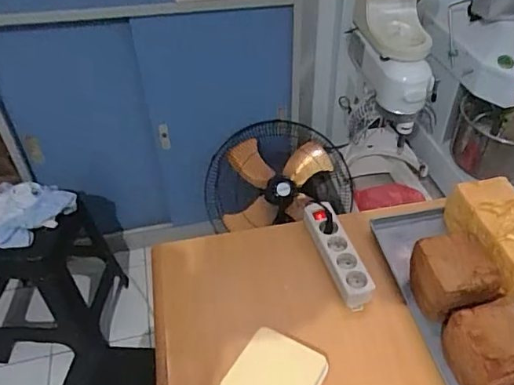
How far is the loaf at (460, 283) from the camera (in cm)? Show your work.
Edge pixels: (409, 277), (500, 277)
Real size ~ 16.2 cm
Apparent size = 500 - 409 = 91 px
Focal length ~ 490 px
Distance from the camera = focal length * real size / apparent size = 490 * 16.2 / 91 = 87.2 cm
